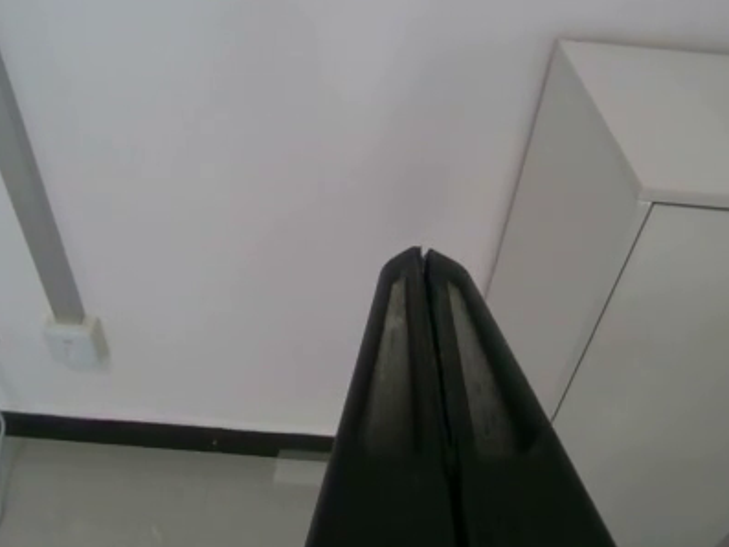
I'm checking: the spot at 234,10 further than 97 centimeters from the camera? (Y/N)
N

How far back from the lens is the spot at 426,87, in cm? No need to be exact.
60 centimeters

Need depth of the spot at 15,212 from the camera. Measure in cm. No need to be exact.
69 centimeters

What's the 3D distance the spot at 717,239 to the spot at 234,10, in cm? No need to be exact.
45 centimeters

